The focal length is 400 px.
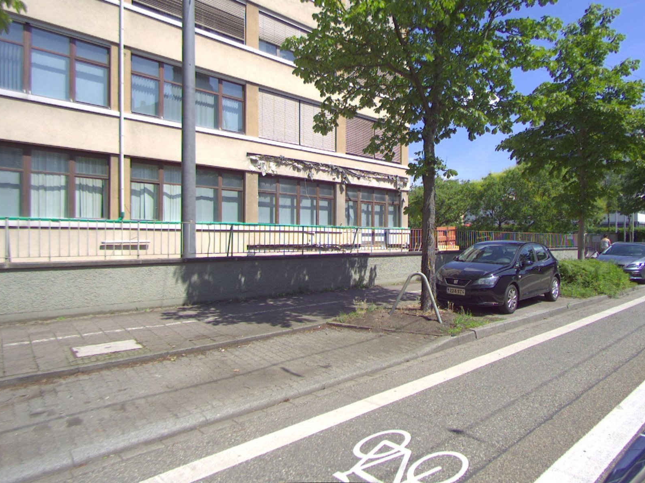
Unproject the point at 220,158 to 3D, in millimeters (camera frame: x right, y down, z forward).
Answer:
(-4694, -3665, 18458)

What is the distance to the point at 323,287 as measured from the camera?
10.8 metres

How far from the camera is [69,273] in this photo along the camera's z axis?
7126 millimetres

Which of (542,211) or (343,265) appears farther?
(542,211)

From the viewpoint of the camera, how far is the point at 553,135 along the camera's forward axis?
12.5 m

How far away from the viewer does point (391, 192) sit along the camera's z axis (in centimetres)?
2671

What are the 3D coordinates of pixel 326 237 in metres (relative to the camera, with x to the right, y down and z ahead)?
(0.24, -0.21, 22.51)

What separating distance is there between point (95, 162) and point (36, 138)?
2.03 meters

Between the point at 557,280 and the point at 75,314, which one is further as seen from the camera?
the point at 557,280

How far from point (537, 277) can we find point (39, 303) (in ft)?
31.7

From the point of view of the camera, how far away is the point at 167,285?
8187 mm

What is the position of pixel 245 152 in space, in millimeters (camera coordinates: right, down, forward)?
(-3695, -4101, 19249)

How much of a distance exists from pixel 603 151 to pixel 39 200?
19.9 m

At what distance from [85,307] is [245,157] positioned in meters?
13.0

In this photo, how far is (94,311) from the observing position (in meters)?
7.40

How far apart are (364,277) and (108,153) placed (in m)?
11.3

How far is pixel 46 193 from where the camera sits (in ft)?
48.8

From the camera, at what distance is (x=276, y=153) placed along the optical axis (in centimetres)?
2039

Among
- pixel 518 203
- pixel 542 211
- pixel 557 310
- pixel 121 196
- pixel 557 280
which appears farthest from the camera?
pixel 518 203

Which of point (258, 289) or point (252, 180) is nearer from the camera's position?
point (258, 289)

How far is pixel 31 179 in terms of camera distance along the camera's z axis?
1457cm

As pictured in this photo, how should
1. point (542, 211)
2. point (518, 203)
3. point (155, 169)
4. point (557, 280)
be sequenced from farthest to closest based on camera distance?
point (518, 203) > point (542, 211) > point (155, 169) > point (557, 280)

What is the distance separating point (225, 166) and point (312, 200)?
18.6ft
